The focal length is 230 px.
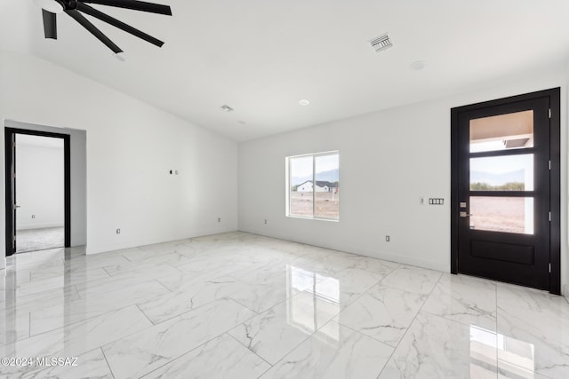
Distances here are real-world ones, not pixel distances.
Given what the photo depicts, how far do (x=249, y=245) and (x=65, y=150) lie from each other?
184 inches

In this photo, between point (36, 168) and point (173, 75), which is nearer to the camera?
point (173, 75)

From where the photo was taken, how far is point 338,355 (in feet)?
6.01

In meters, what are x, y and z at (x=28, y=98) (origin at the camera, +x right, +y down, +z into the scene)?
(-4.58, -1.64, 4.09)

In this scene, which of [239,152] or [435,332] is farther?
[239,152]

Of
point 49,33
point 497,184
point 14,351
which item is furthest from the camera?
point 497,184

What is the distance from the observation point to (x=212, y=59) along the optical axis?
348 centimetres

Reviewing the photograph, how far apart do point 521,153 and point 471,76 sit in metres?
1.26

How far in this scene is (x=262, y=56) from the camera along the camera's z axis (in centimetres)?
327

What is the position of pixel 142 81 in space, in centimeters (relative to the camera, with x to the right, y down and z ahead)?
(-276, -211, 444)

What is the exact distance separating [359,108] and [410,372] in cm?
399

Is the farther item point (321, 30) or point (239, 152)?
point (239, 152)

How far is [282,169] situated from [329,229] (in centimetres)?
205

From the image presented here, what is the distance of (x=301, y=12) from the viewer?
2.51m

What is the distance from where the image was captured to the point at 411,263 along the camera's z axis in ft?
13.0

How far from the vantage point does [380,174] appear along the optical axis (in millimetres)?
4340

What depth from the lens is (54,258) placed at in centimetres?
435

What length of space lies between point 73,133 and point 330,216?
6101 millimetres

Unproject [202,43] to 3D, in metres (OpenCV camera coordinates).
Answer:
(-1.15, -2.05, 3.19)

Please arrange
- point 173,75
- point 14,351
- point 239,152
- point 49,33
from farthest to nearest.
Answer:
1. point 239,152
2. point 173,75
3. point 49,33
4. point 14,351

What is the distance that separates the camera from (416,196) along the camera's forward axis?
393 cm

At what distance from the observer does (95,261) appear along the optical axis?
13.8 ft

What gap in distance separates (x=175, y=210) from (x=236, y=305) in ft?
13.6
